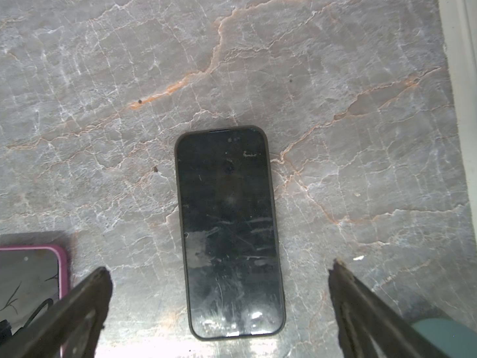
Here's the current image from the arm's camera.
distance gripper fingertips→the purple-rimmed phone, in cm?
18 centimetres
What distance along the pointing axis separates the jaws from the dark case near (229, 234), in cm?
7 centimetres
Hey, is the hand aimed at the dark case to within about 3 centimetres? Yes or no?
no
